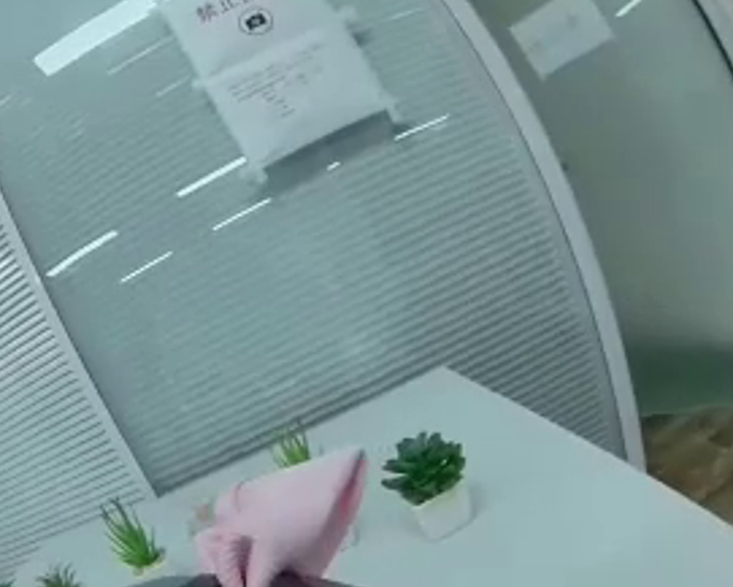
[request] Please tell me the depth of the sleeve near (282,518) as seen from the camera.
[reply] about 10.3 cm
[request] Identify the one closer to the camera: the spot at (31,382) or the spot at (444,545).
[reply] the spot at (444,545)
[request] If you measured from the camera, would the spot at (474,515) or the spot at (531,147) be closer?
[reply] the spot at (474,515)
[request] Say the depth of the spot at (315,155).
[reply] about 84.0 cm
[request] How far off is the spot at (250,22) from whoever took this picture?
[reply] about 80.5 cm
[request] Tell me the distance from the viewpoint to the spot at (269,185).
[reply] about 82.2 cm
